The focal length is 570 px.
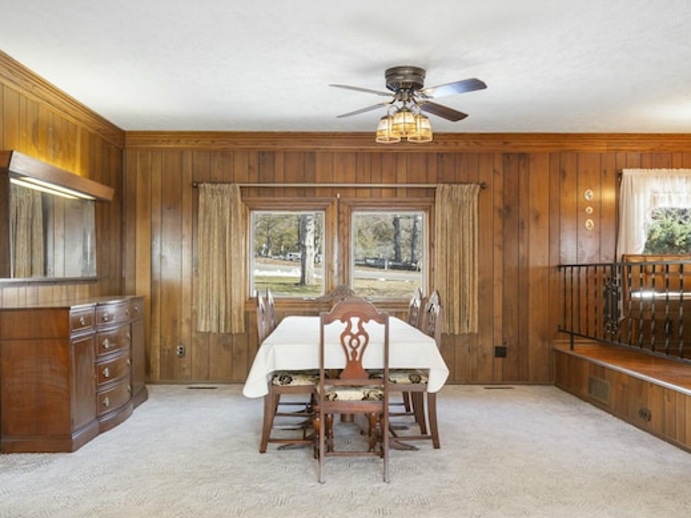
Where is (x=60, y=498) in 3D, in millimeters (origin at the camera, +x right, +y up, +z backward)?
(-1483, -1247, -2947)

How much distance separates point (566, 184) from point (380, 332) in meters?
3.28

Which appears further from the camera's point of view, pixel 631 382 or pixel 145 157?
pixel 145 157

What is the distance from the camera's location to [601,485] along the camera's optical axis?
10.3ft

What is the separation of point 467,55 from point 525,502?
2.65 m

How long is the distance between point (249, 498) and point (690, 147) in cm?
559

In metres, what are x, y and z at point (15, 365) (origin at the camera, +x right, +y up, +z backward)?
(-2.14, -0.69, -3.67)

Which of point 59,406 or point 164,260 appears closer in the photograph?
point 59,406

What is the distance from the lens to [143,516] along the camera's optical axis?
2745 mm

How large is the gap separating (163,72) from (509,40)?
2.32 metres

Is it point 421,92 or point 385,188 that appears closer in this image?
point 421,92

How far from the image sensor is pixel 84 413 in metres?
3.84

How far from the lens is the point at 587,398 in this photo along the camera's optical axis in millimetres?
5079

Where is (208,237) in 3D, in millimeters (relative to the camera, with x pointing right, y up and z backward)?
(-1398, 217, -5773)

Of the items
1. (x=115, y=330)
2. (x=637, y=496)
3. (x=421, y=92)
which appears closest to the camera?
(x=637, y=496)

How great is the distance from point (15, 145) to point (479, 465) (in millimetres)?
3734

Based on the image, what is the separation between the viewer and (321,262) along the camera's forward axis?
234 inches

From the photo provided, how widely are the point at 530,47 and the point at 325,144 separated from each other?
2696 mm

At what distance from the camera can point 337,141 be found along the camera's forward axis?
19.1 feet

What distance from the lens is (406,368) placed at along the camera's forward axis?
11.8 ft

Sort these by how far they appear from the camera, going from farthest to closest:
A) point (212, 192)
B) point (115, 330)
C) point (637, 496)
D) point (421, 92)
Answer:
point (212, 192), point (115, 330), point (421, 92), point (637, 496)

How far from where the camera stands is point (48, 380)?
3664 mm

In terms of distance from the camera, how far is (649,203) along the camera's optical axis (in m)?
5.88
